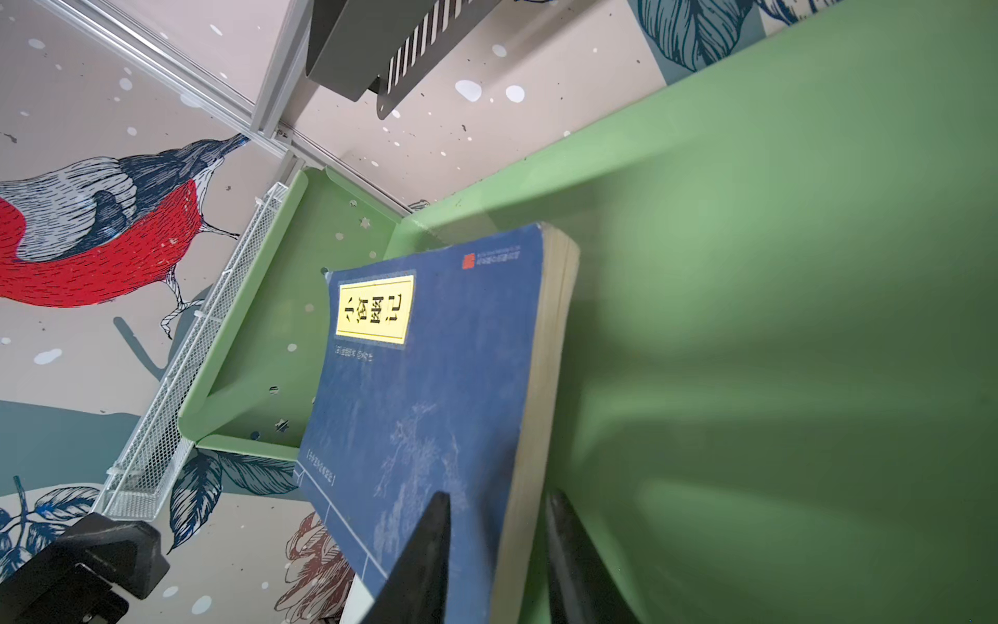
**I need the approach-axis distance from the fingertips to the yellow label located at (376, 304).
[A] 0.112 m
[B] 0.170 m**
[A]

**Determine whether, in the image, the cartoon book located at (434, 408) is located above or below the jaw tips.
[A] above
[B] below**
[A]

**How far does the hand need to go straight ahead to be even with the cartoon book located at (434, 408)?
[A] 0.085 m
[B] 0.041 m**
[B]

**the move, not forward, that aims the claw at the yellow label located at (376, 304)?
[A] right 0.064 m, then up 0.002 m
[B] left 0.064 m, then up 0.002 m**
[B]

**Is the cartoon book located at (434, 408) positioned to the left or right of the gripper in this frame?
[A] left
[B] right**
[A]

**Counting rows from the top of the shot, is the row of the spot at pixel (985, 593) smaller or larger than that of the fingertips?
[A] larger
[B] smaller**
[A]

